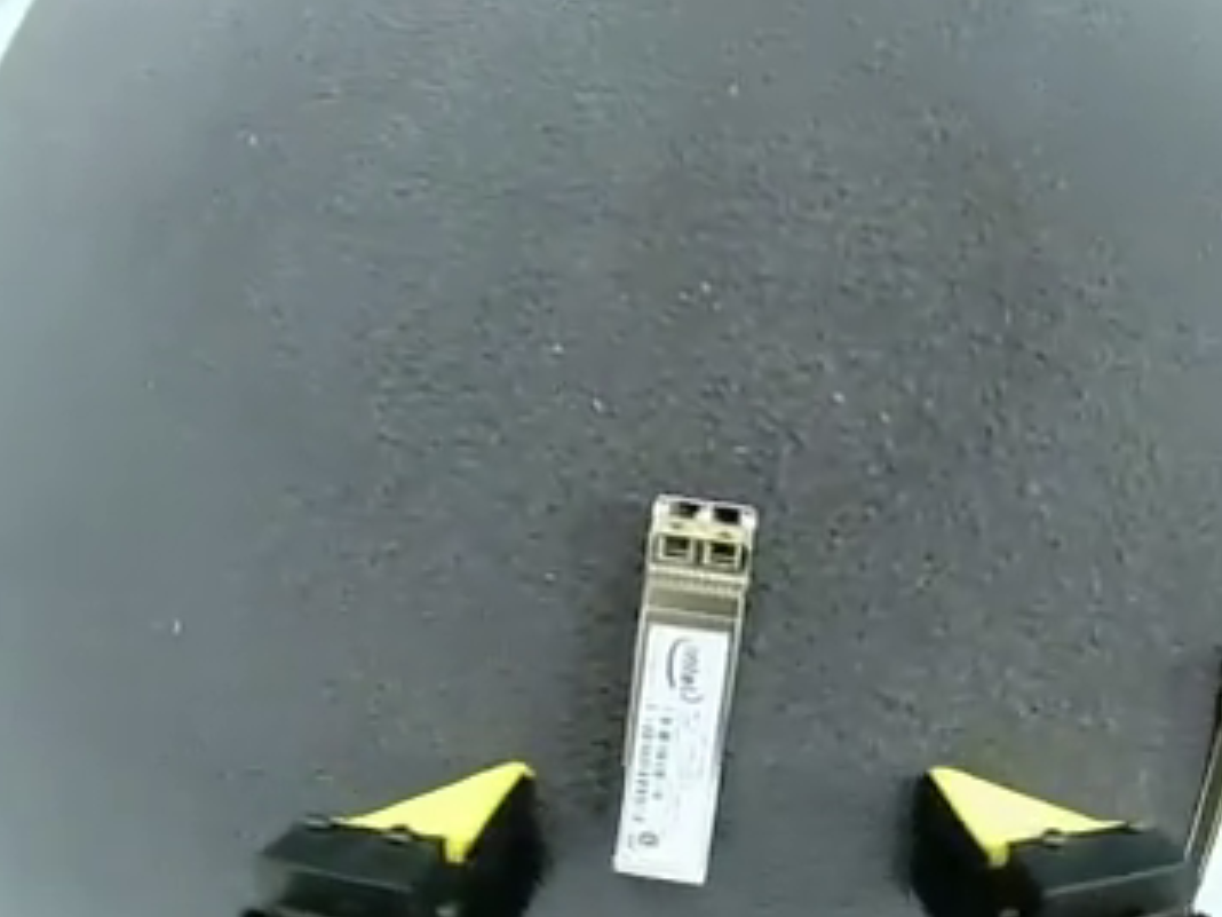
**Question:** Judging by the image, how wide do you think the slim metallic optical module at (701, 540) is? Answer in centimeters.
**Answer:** ~1.4 cm

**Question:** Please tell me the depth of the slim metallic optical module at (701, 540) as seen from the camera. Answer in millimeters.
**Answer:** ~100 mm

